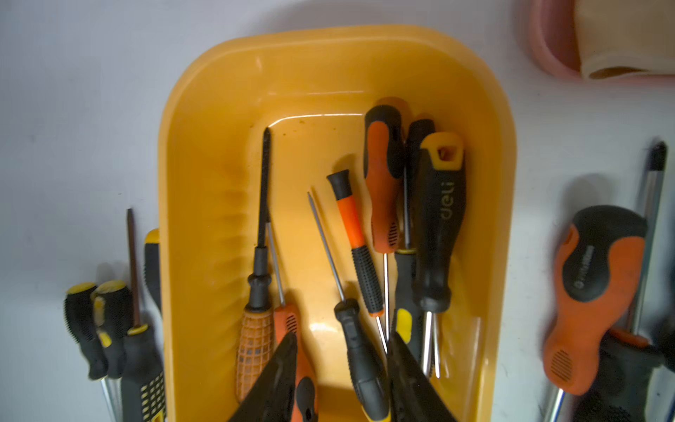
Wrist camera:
Question: What distance along the pointing axis separates the jaws from the box @ x=204, y=182?
Answer: Around 6.9 centimeters forward.

Question: Is the gripper going to be short of the black-handled screwdriver @ x=360, y=347 even after moving 2 centimeters in the direction it points? Return a boolean.
Answer: True

Question: The gripper should point straight at the black-handled screwdriver @ x=360, y=347. How far must it move in each in-plane direction?
Answer: 1.4 centimeters right and 5.8 centimeters down to line up with the black-handled screwdriver @ x=360, y=347.

